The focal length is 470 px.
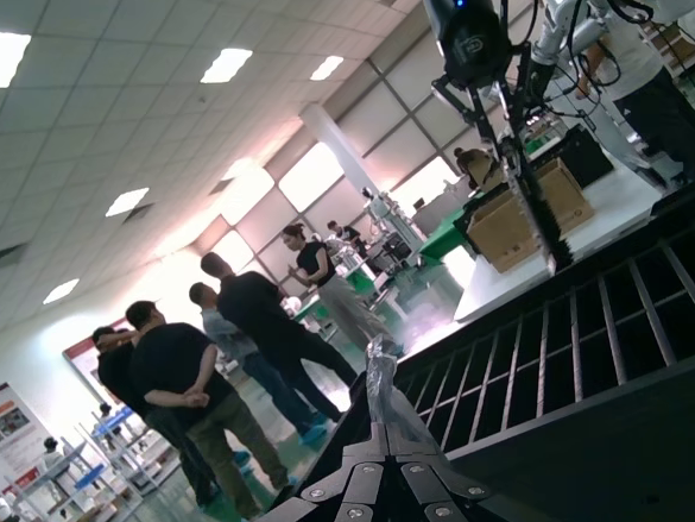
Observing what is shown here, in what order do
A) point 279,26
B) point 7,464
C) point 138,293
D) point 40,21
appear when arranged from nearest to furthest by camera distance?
point 40,21 < point 279,26 < point 7,464 < point 138,293

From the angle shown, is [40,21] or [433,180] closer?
[40,21]

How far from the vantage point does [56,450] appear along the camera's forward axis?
6.107 meters

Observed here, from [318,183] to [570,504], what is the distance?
297.41 inches

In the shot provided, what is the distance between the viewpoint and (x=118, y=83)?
4169 millimetres

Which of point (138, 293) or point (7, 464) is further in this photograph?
point (138, 293)

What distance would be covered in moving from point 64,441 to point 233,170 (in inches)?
181.08

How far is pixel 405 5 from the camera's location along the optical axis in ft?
21.653

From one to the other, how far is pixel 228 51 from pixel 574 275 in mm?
5027

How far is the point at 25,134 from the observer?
3964mm

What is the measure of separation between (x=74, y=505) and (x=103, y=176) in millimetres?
4141

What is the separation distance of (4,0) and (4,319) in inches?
208.13

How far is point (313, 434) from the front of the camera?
357.3 centimetres

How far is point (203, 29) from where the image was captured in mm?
4315

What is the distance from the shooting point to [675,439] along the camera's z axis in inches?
12.62

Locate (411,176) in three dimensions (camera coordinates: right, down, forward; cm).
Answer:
(101.5, -133.0, 736.6)

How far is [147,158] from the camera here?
5.631 m

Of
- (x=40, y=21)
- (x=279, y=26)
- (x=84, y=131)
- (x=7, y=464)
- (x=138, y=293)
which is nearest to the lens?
(x=40, y=21)

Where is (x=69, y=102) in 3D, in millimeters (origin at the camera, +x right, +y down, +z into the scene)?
(-2379, -1353, 3989)

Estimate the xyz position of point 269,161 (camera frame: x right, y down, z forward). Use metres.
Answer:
(-1.317, -1.680, 7.886)

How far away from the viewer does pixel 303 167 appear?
25.560 ft

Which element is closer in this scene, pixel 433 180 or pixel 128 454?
pixel 128 454

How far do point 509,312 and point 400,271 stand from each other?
6.379 metres
